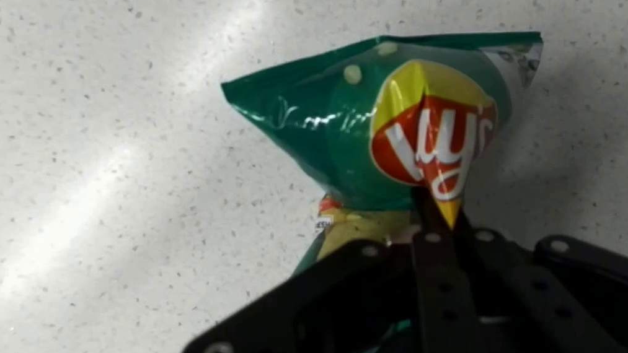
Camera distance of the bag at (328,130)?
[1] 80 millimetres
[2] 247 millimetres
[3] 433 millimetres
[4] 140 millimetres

[4] 140 millimetres

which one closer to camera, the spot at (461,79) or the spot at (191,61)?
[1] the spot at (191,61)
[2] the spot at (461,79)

[2] the spot at (461,79)

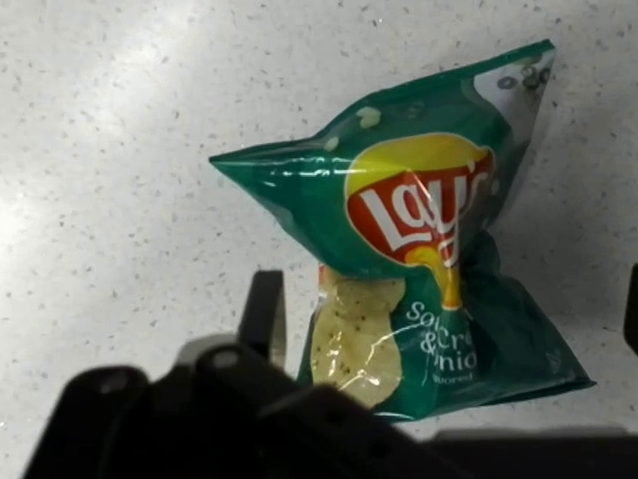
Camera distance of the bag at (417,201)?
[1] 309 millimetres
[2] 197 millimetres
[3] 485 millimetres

[2] 197 millimetres

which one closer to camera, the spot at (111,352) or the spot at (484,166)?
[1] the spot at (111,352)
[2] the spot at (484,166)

[2] the spot at (484,166)

